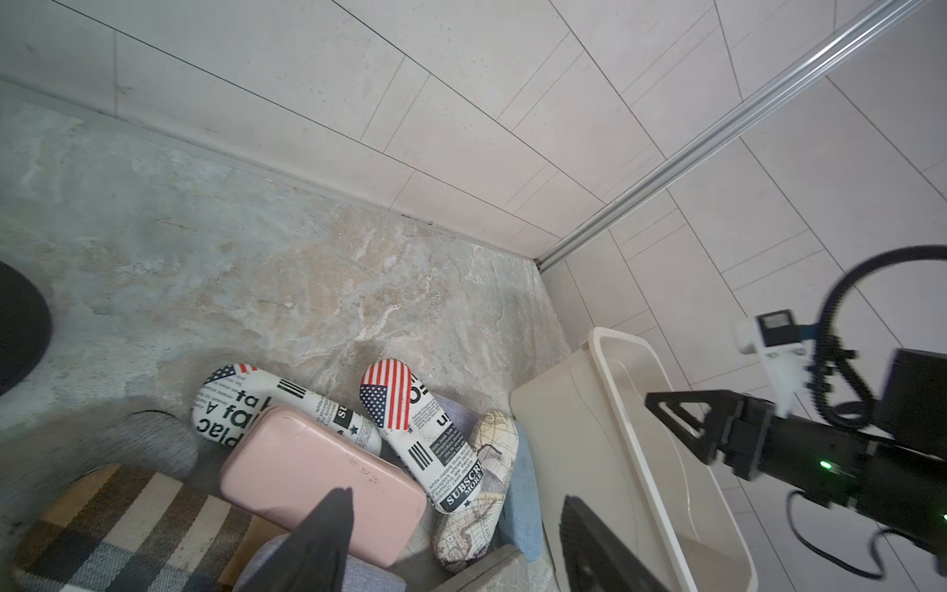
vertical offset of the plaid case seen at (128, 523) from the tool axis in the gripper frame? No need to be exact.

down: 88mm

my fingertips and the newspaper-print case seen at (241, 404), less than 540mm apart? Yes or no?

yes

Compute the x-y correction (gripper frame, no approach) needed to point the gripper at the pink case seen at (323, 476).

left: 107mm, then down: 137mm

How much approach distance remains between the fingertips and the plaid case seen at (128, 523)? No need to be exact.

48mm

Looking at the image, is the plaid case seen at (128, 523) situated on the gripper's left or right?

left

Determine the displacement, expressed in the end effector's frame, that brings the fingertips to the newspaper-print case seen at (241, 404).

left: 170mm, then down: 89mm, then forward: 137mm

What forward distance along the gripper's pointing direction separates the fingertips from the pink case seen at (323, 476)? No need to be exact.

114mm

